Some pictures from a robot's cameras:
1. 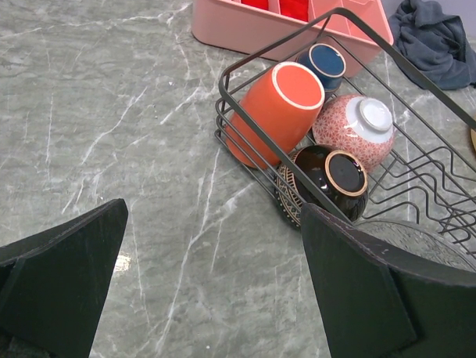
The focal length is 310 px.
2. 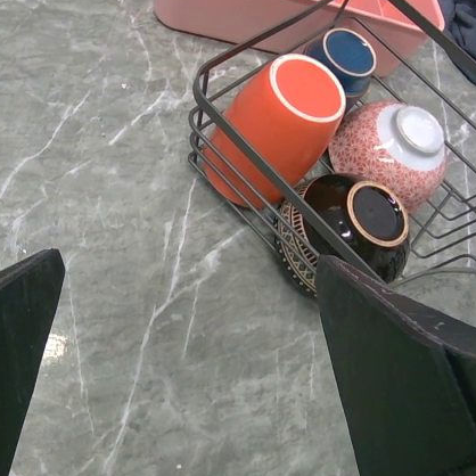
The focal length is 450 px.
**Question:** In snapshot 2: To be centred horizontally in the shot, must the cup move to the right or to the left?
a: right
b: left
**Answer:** b: left

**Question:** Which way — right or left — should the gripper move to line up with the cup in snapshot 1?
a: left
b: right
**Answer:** b: right

